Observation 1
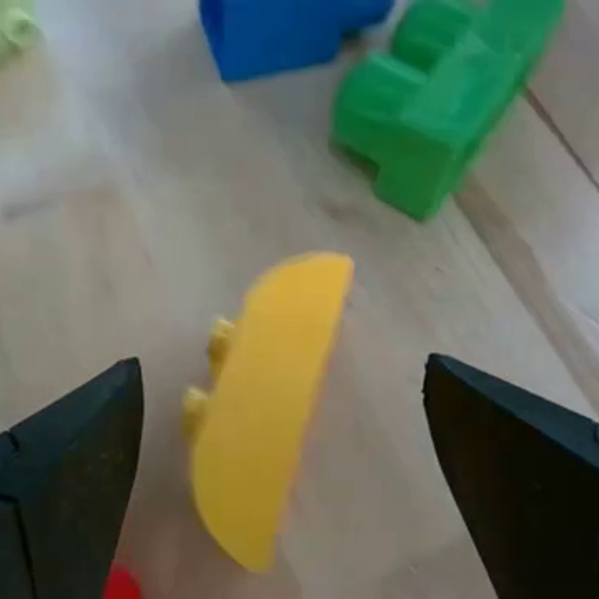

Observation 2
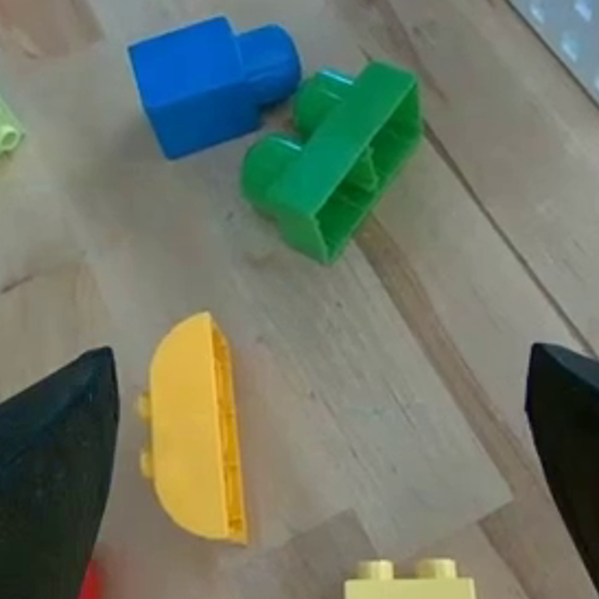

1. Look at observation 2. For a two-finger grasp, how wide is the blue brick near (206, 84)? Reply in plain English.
About 5.9 centimetres, judging by the image.
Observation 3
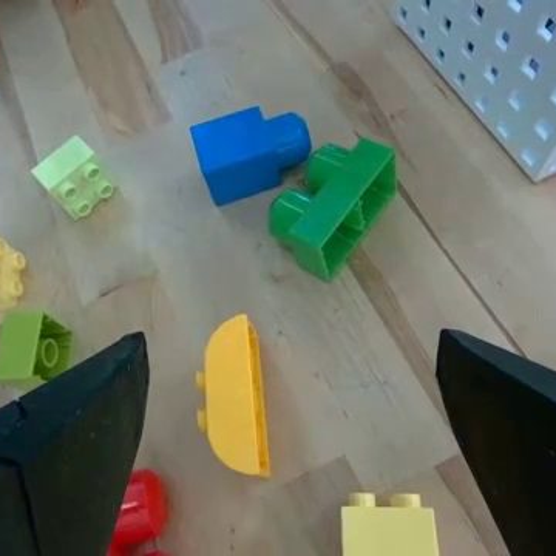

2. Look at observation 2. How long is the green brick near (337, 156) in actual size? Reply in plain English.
6.7 centimetres.
